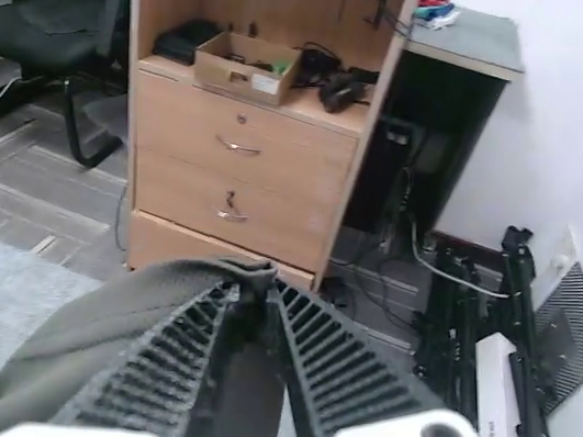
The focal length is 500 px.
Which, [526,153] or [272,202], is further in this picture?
[526,153]

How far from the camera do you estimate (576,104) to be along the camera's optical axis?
1245mm

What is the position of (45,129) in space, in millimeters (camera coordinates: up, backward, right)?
(322, -1795, -884)

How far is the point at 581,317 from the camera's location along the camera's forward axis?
1047mm

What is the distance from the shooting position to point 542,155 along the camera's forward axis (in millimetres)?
1341

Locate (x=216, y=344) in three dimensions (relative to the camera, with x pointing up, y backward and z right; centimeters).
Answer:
(-2.6, -10.5, -1.6)

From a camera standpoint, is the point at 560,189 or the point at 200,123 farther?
the point at 560,189

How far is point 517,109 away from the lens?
4.276 feet

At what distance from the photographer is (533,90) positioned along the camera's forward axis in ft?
4.16

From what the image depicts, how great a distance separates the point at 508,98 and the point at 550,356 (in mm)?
642

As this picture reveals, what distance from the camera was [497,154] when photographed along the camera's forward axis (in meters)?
1.38

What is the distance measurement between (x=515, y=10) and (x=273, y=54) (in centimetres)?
60.7

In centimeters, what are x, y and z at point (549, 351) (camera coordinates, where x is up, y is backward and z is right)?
(-29.6, -112.7, 57.3)

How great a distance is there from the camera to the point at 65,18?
1.48 metres

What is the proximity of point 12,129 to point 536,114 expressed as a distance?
5.591 ft

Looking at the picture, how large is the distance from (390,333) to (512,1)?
875 millimetres

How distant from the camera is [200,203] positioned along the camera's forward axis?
3.701 feet

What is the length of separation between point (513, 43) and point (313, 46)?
459mm

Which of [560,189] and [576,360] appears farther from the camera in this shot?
[560,189]

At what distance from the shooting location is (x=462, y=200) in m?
1.50

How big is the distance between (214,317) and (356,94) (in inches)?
36.98
